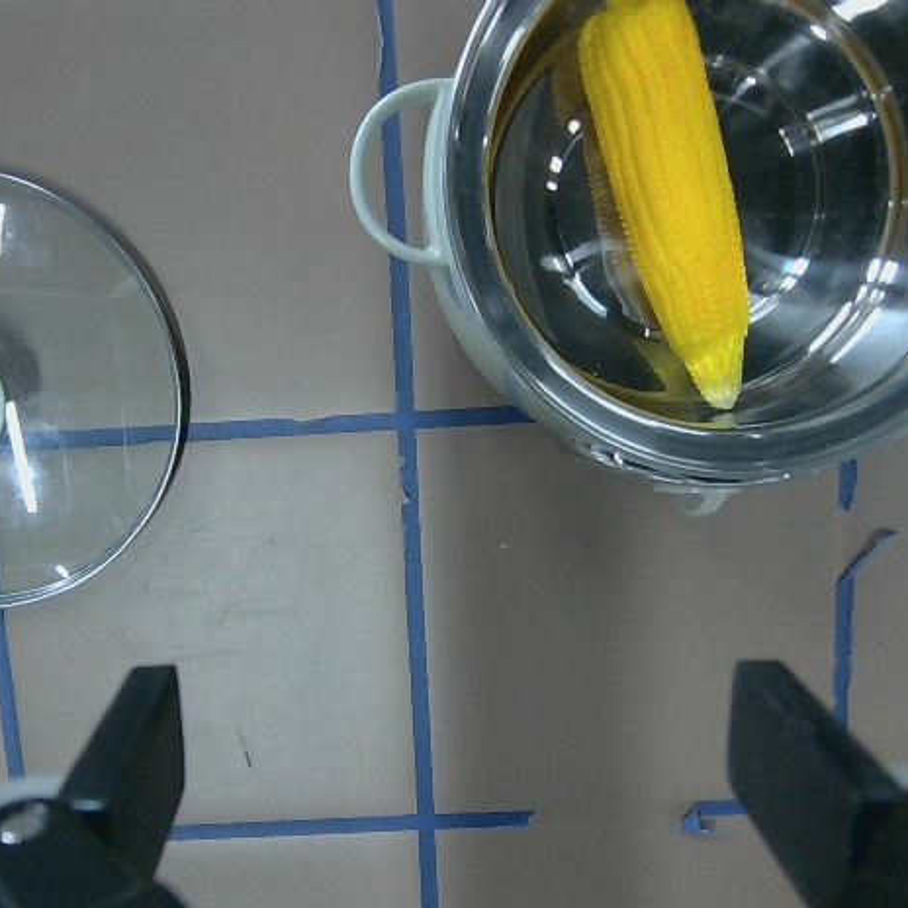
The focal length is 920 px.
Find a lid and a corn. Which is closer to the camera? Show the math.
Lid: at (61, 294), depth ≈ 49.0 cm
Corn: at (666, 186), depth ≈ 39.2 cm
Comparison: 39.2 < 49.0
Answer: corn
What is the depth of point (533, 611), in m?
0.515
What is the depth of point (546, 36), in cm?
37.2
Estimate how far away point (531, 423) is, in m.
0.497
